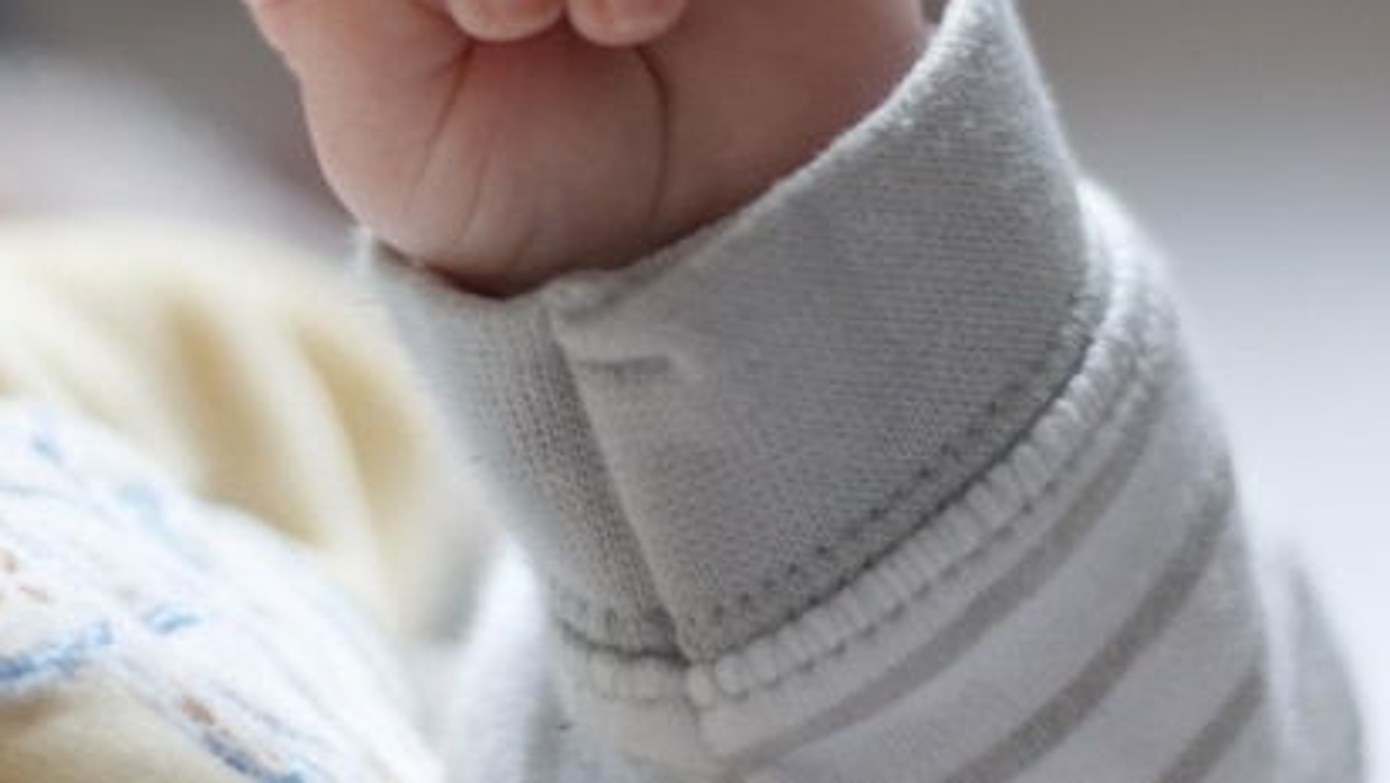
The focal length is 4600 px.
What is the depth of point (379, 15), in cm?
33.9
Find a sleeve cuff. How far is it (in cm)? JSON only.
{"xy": [787, 352], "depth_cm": 33.9}
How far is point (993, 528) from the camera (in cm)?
34.1
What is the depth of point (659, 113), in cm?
34.5
